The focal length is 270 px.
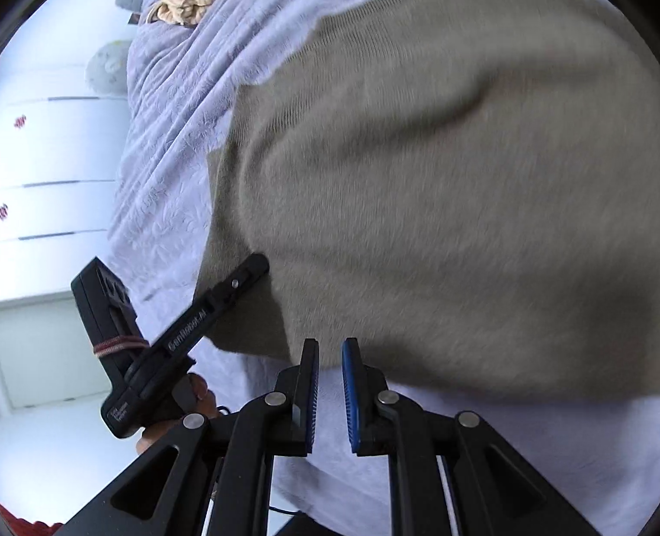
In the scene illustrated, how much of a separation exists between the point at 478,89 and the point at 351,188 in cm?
10.2

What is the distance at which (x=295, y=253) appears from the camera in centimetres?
19.2

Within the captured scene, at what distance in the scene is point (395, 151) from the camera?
14.3cm

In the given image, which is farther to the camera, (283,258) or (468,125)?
(283,258)

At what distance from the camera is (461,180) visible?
0.399 feet

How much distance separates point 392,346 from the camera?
0.148m

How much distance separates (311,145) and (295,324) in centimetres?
13.1

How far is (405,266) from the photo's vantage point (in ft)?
0.469

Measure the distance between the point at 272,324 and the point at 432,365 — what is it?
12.6cm

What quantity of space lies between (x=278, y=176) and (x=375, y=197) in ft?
0.291

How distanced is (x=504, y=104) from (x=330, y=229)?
13.5 centimetres

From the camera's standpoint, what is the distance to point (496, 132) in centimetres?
10.6

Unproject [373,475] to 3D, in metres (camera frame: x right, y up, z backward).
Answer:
(0.037, -0.172, -0.170)

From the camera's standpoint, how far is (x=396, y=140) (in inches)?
5.54

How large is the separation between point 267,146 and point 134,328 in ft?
0.599

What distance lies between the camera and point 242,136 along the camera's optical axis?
0.796 ft

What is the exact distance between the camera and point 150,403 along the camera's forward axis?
0.128 metres

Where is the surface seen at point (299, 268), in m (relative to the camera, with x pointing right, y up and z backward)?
(-0.022, 0.000, -0.191)

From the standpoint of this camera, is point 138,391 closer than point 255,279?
Yes

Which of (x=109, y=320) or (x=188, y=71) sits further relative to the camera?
(x=188, y=71)

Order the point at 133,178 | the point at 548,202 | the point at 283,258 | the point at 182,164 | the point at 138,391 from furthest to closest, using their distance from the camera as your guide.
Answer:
1. the point at 133,178
2. the point at 182,164
3. the point at 283,258
4. the point at 138,391
5. the point at 548,202

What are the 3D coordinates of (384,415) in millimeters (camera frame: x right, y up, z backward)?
(17, -46, -73)

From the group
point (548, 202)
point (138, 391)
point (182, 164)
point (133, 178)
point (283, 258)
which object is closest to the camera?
point (548, 202)
